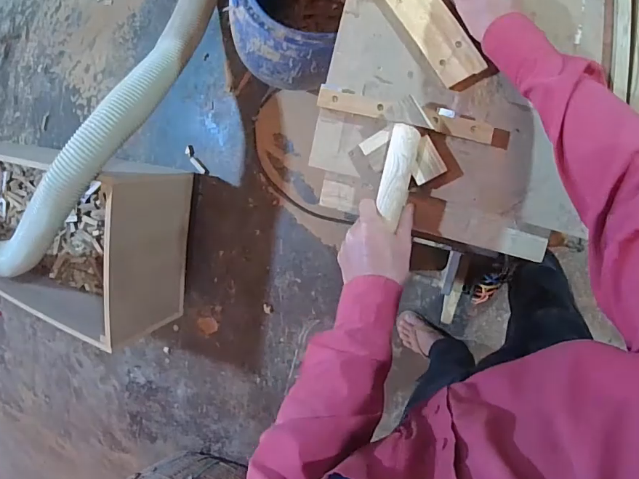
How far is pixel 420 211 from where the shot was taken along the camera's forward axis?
627mm

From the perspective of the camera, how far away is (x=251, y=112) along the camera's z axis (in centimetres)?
154.4

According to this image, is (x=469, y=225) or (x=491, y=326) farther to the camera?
(x=491, y=326)

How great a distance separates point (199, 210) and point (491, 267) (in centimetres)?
119.3

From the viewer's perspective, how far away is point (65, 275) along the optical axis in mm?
1602

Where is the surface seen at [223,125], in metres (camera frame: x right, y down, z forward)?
(-0.356, -0.414, 1.579)

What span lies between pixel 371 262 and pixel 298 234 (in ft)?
3.28

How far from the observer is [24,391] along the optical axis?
2327mm

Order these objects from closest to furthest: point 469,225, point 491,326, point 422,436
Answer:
point 422,436 → point 469,225 → point 491,326

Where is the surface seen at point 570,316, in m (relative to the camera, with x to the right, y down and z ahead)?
(0.407, 0.128, 0.643)

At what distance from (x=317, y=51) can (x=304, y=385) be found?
692 mm

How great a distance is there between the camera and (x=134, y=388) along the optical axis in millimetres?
1947

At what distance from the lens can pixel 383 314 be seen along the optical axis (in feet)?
1.75

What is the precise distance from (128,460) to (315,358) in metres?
2.08

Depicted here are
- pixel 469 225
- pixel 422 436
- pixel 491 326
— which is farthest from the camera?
pixel 491 326

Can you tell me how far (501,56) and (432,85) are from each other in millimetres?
128

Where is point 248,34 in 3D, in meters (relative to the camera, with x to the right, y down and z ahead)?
(-0.168, -0.458, 0.927)

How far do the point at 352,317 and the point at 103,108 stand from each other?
1.00 meters

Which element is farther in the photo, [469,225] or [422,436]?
[469,225]

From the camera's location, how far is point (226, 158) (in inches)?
62.92

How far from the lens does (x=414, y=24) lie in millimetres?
551

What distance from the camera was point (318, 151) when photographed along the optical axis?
0.64 m
